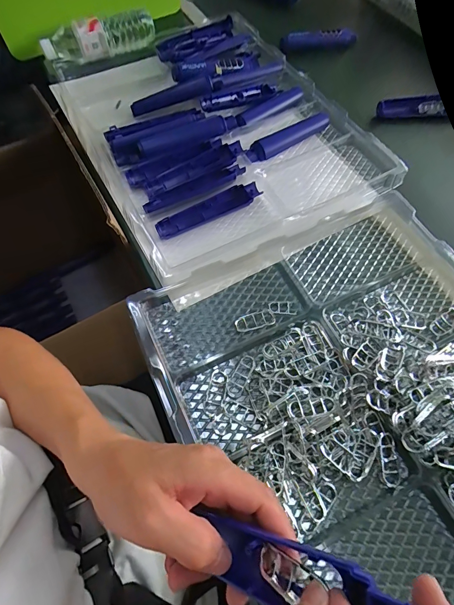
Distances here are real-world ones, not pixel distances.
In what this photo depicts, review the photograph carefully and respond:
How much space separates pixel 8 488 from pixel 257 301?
316 millimetres

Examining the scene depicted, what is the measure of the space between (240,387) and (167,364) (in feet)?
0.298

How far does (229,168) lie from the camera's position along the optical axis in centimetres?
53.1

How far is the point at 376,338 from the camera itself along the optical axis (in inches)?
15.92

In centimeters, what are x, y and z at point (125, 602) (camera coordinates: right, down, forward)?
(-8.5, 25.0, 28.0)

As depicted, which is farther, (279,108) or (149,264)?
(279,108)

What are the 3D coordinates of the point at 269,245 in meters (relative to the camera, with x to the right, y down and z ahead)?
(0.059, -0.079, 0.467)

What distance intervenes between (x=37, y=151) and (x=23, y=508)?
527 mm

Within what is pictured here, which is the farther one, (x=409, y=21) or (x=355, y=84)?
(x=355, y=84)

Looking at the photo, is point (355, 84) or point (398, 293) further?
point (355, 84)

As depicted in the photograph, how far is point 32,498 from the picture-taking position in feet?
0.867

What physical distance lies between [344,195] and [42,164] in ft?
1.695

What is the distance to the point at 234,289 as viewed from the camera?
1.484 ft

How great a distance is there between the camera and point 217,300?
0.445 m

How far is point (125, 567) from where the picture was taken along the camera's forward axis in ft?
0.965

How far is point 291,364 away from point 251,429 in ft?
0.288

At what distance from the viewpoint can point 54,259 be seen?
85.9 cm

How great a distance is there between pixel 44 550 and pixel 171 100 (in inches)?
25.75

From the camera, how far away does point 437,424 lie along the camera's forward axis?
13.96 inches

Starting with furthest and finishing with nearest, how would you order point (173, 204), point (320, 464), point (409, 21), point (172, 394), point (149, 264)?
1. point (409, 21)
2. point (173, 204)
3. point (149, 264)
4. point (172, 394)
5. point (320, 464)

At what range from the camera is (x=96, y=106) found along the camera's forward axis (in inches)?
24.36

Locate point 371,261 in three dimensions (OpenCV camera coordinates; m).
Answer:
(0.208, -0.060, 0.484)

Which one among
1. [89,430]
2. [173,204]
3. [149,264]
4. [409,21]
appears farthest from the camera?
[409,21]
